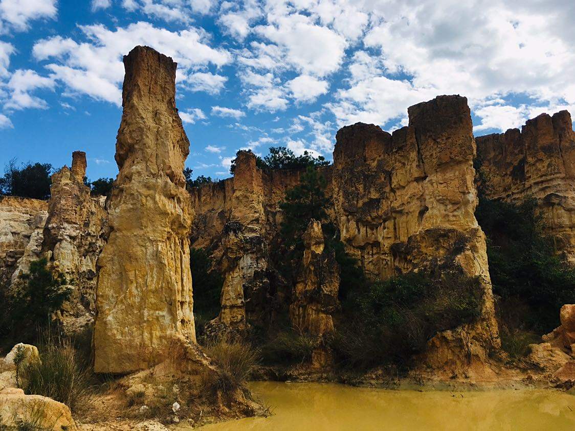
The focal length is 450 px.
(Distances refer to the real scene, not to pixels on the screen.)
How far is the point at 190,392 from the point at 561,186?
54.5ft

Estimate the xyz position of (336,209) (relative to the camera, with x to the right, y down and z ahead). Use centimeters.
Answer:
(217, -26, 1986)

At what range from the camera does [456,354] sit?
1162cm

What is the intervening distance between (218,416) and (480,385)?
6897 millimetres

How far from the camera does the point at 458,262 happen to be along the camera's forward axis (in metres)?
13.7

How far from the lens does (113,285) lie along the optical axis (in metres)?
8.52

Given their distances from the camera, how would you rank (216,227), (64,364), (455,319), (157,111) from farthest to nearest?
(216,227) → (455,319) → (157,111) → (64,364)

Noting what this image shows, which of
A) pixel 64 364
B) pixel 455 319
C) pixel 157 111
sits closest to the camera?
pixel 64 364

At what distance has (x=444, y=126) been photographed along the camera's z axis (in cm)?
1608

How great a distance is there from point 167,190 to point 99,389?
157 inches

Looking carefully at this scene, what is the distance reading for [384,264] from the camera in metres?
17.6

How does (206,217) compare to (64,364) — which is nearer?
(64,364)

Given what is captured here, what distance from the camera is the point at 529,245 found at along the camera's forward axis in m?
16.5

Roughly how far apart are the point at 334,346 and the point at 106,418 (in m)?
8.00

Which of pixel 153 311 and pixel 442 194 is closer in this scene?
pixel 153 311

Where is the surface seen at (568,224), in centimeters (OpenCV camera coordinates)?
(1078, 34, 1712)

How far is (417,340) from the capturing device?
12.0 m

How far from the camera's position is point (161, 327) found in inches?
329

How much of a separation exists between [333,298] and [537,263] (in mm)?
6795

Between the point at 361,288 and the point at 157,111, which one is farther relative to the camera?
the point at 361,288

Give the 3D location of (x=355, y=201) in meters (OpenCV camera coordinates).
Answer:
(2.91, -0.60, 19.03)

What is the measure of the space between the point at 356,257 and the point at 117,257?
37.8 ft

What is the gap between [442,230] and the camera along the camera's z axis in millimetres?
14844
